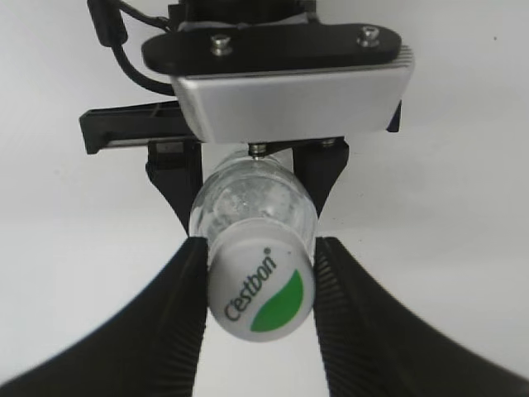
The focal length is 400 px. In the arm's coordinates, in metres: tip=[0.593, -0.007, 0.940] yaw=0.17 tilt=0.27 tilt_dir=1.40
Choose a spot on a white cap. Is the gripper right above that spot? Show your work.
White cap: at (261, 289)
Going straight down, the gripper lands at: (262, 268)
Error right in the image ≈ -0.002 m
Error up in the image ≈ -0.004 m
Image right, in the arm's axes = (cos(yaw), sin(yaw)) = (cos(0.17), sin(0.17)) = (0.986, 0.169)
Image up, in the arm's axes = (-sin(yaw), cos(yaw)) = (-0.169, 0.986)
Move = error right · image right + error up · image up = -0.002 · (0.986, 0.169) + (-0.004) · (-0.169, 0.986) = (-0.001, -0.004) m
New position = tip + move = (0.593, -0.007) + (-0.001, -0.004) = (0.592, -0.011) m
Distance to move = √((-0.001)² + (-0.004)²) = 0.004 m
Lined up (within 0.02 m)? 0.004 < 0.02, so yes
